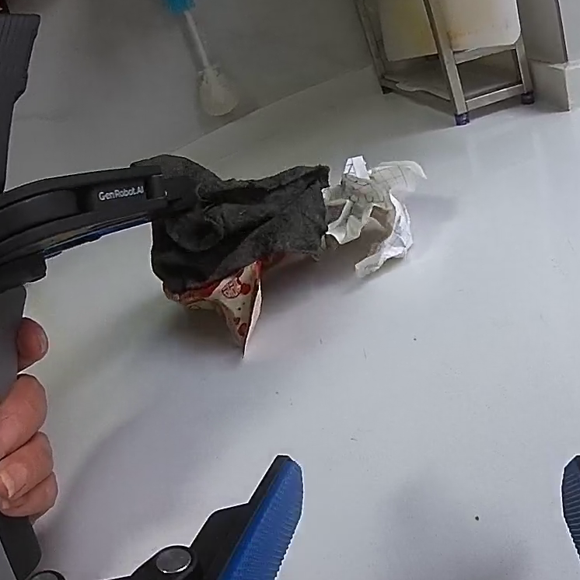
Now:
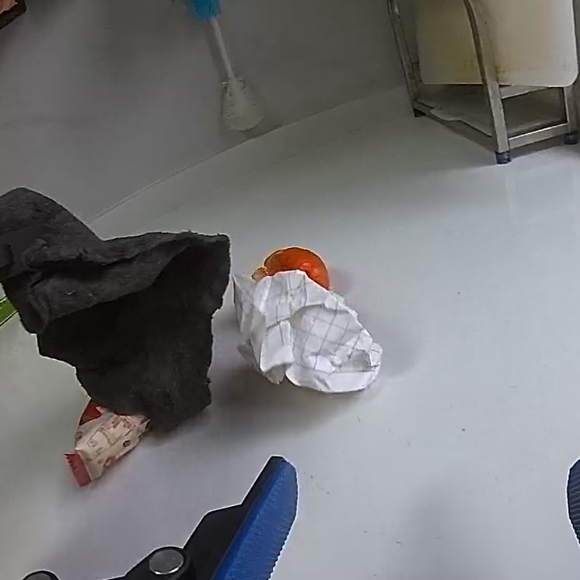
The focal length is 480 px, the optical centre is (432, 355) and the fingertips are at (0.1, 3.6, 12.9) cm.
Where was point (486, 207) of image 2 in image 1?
[449, 167]
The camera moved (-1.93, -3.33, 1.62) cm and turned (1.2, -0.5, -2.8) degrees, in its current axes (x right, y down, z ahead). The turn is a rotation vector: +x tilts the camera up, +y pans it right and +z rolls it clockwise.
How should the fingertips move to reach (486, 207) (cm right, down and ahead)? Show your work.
In image 1: (449, 167)
Lens distortion: too large to triangulate
Estimated depth ≈ 32.4 cm
Right of the camera ≈ 3.8 cm
Down from the camera ≈ -10.5 cm
From the fingertips = (right, down, depth) − fingertips = (3.8, -10.5, 32.4) − (0.1, 3.6, 12.9) = (3.7, -14.1, 19.5) cm
Between the fingers? no
